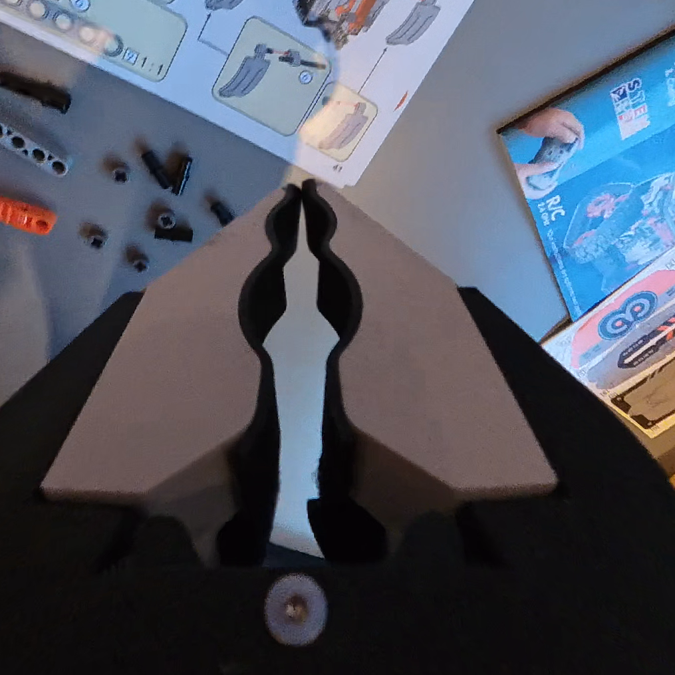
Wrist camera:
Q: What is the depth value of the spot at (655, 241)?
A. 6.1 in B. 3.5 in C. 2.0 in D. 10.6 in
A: D
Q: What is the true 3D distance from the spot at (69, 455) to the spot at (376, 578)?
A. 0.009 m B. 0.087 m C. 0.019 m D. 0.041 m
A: D
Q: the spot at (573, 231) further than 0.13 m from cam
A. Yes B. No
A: A
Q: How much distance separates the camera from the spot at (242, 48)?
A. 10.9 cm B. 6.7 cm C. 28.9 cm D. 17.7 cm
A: D
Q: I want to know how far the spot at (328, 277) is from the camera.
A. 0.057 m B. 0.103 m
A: B
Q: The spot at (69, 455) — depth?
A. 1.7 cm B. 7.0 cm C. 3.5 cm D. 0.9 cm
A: B
